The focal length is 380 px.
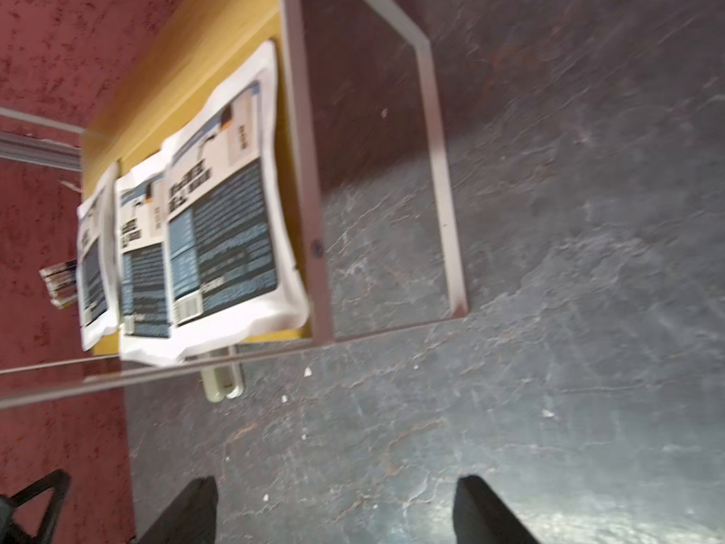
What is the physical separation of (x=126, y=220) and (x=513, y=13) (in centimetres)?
29.6

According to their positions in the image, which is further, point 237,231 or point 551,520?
point 551,520

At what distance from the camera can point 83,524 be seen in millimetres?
637

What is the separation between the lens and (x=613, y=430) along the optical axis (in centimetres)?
23.5

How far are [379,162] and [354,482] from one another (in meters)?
0.27

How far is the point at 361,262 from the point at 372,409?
0.12 m

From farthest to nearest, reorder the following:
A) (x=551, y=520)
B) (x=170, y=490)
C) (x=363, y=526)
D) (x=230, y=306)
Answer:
(x=170, y=490), (x=363, y=526), (x=551, y=520), (x=230, y=306)

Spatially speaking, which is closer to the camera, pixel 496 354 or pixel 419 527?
pixel 496 354

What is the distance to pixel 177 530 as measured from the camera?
0.07m

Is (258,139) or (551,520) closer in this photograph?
(258,139)

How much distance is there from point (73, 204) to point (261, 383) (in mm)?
640

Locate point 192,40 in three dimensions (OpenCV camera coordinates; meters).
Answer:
(-0.100, -0.126, 0.220)

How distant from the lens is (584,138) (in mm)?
247

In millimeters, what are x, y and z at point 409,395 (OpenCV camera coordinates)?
(37, 94, 313)

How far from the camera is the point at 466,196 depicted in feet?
0.95

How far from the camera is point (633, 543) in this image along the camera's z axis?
0.23m

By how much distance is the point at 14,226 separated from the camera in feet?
2.18

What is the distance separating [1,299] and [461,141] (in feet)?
2.62

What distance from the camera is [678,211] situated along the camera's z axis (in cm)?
22.1

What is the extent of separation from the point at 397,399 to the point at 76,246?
76.0cm

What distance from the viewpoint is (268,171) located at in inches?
6.33

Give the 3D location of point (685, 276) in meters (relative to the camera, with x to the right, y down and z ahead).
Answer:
(0.169, 0.003, 0.218)

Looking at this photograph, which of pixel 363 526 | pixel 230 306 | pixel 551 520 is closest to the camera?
pixel 230 306
